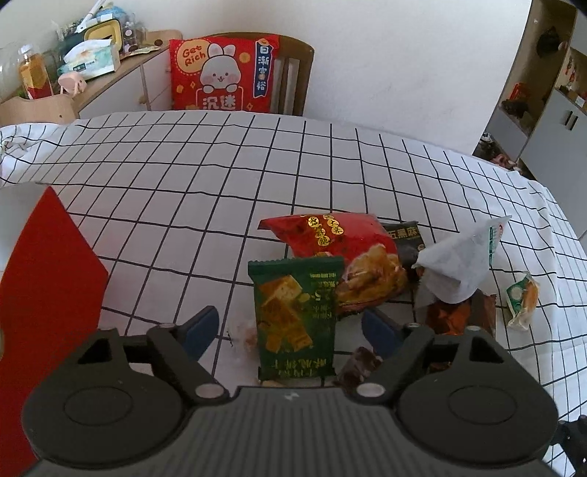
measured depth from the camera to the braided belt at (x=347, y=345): not in the image
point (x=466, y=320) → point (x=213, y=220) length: 23.1 centimetres
